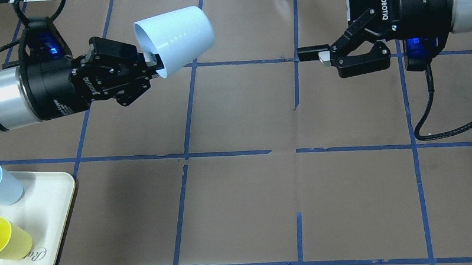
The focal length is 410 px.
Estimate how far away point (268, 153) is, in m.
0.884
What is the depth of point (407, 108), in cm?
90.1
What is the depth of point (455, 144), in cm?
86.9
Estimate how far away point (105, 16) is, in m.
1.076
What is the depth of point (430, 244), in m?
0.791
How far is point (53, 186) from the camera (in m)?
0.876
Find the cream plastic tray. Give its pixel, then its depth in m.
(43, 210), 0.858 m
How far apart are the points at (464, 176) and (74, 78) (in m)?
0.716
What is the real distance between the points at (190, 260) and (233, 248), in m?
0.086
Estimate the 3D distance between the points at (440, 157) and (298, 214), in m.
0.322
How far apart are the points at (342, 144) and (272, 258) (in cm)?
28.1
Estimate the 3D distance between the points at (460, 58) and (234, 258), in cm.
67.4
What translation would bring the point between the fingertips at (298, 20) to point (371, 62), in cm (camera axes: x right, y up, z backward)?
8.0, -6.0, 4.1
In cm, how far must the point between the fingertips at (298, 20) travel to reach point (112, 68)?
24.7
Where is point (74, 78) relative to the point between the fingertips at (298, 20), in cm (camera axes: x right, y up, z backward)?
-28.1, -6.5, -2.3
